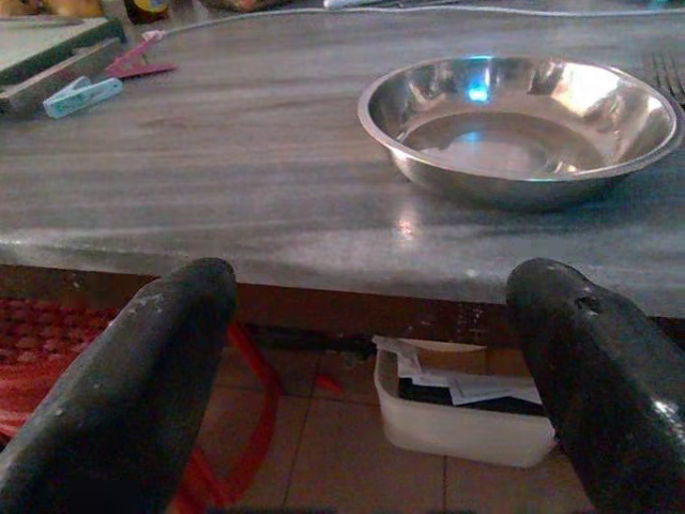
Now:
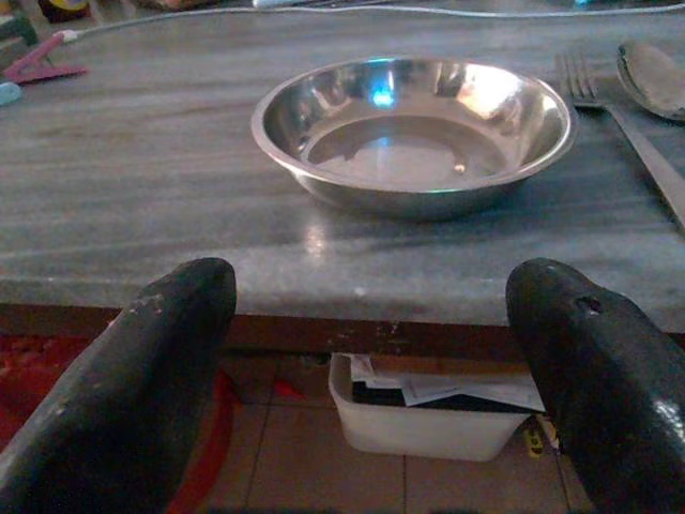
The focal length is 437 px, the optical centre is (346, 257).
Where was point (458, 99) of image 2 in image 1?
[553, 96]
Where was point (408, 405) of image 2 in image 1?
[454, 404]
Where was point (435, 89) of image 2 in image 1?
[529, 86]
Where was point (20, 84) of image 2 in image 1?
[121, 79]
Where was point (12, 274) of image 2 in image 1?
[144, 247]
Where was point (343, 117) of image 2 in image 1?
[436, 111]
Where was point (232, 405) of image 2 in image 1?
[276, 396]
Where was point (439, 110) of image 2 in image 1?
[531, 107]
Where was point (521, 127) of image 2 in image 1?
[621, 125]
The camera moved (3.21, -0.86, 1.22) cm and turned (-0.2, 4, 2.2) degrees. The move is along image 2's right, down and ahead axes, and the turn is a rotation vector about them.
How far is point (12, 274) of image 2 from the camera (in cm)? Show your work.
Match in image 1: (144, 247)
Lens distortion: small
Corrected for the turn = (144, 247) rotated by (0.2, -4, -2.2) degrees = (105, 254)
Shift in x = 105 − 12 = 93 px
Pixels from centre = 105 − 346 = -241 px
Depth = (focal length × move right − pixels from centre × move ahead) ÷ shift = (437 × 3.21 − (-241) × 1.22) ÷ 93 = (1402.77 − (-294.02)) ÷ 93 = 1696.79 ÷ 93 = 18.2 cm
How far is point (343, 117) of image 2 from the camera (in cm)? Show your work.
Match in image 1: (436, 111)
Lens distortion: small
Corrected for the turn = (436, 111) rotated by (0.2, -4, -2.2) degrees = (399, 108)
Shift in x = 399 − 343 = 56 px
Pixels from centre = 399 − 346 = 53 px
Depth = (focal length × move right − pixels from centre × move ahead) ÷ shift = (437 × 3.21 − 53 × 1.22) ÷ 56 = (1402.77 − 64.66) ÷ 56 = 1338.11 ÷ 56 = 23.9 cm
